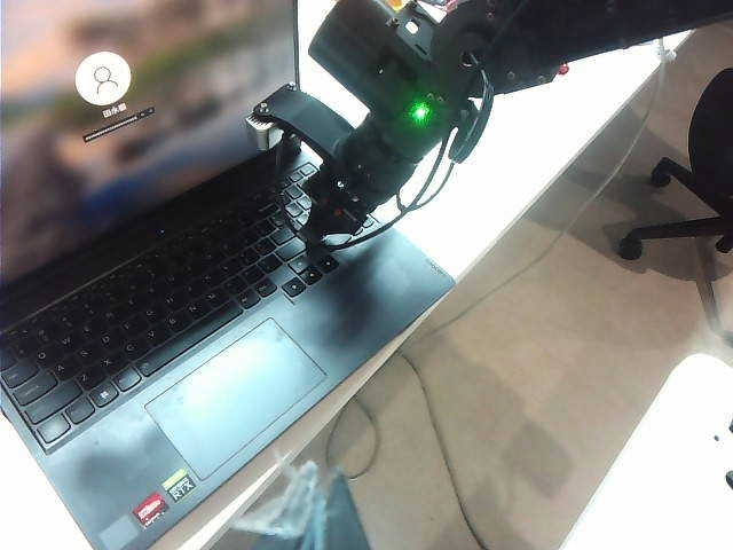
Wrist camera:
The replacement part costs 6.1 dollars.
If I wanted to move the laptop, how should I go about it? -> Move the black robotic arm clear of the keyboard first, then lift the laptop by its base with both hands.
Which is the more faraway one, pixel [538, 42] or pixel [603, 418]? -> Pixel [603, 418].
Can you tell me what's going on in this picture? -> A black robotic arm reaches over the keyboard of an open laptop on a white desk, with cables on the floor below and part of an office chair off to the right.
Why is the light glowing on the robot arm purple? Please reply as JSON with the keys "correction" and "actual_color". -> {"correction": "The glowing light on the arm is not purple.", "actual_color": "green"}
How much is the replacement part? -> 6.1 dollars
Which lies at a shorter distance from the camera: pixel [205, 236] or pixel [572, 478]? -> Pixel [205, 236].
